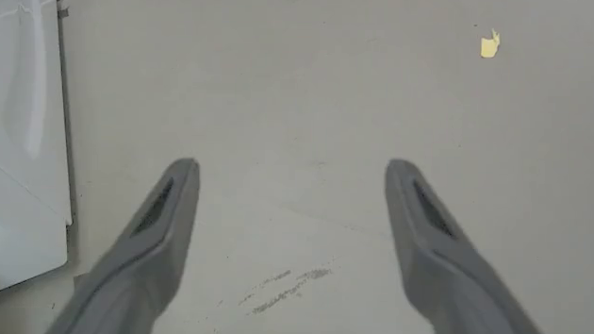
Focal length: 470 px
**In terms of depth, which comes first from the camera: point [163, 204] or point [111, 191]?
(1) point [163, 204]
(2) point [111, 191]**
(1) point [163, 204]

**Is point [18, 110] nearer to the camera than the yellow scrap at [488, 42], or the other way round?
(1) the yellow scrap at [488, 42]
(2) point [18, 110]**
(2) point [18, 110]

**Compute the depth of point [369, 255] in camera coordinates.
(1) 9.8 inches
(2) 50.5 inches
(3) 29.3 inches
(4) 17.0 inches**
(4) 17.0 inches

